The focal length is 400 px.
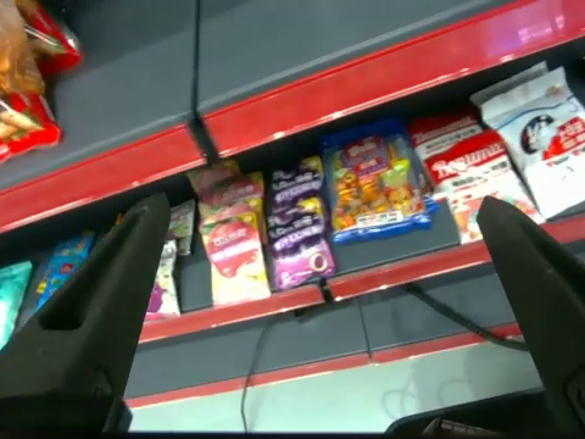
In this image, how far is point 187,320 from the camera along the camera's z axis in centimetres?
75.8

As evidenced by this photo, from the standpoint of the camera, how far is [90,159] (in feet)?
1.24

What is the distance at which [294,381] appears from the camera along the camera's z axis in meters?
1.08

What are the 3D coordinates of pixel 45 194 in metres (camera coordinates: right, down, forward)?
(-0.248, -0.025, 0.402)

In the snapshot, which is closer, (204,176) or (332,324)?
(204,176)

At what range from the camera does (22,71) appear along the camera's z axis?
42.6 centimetres

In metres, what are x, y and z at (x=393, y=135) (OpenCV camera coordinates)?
(0.185, -0.153, 0.737)

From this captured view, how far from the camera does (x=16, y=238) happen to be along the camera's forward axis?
985 millimetres

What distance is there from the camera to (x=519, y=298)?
10.4 centimetres

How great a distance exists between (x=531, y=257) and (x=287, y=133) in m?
0.27

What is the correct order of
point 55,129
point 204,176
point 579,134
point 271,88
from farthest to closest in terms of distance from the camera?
point 204,176 > point 579,134 > point 55,129 > point 271,88

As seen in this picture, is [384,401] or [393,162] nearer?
[393,162]

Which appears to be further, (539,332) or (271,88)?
(271,88)

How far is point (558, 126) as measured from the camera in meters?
0.62

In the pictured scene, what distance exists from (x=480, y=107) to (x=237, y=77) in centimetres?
49.8

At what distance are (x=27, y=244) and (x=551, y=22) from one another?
1.09 m

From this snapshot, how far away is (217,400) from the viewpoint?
3.688 feet

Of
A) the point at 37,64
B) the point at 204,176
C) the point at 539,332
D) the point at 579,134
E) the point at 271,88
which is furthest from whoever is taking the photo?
the point at 204,176

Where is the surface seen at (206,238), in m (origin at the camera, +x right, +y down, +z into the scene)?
(-0.166, 0.038, 0.769)

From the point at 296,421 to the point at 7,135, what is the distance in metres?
0.93

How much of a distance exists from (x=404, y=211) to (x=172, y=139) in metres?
0.42

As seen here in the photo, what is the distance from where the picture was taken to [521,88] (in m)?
0.65
